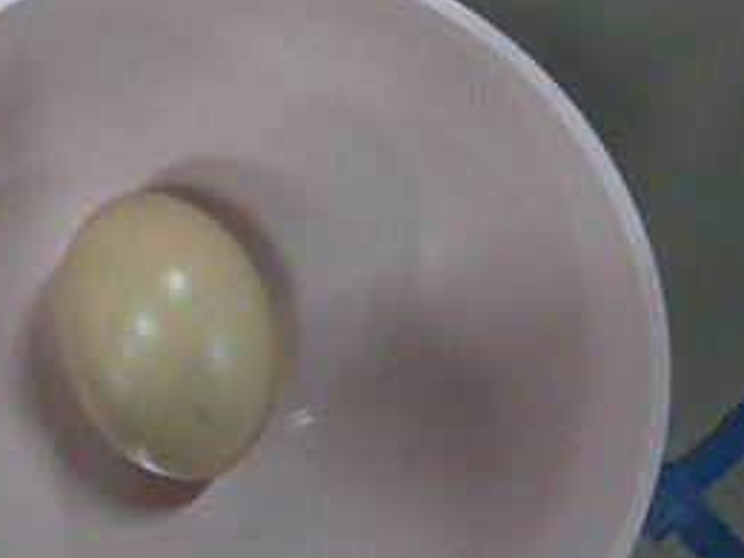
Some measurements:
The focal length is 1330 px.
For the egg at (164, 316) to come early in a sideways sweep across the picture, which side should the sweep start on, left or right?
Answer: Left
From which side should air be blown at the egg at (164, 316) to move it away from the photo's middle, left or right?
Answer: Right
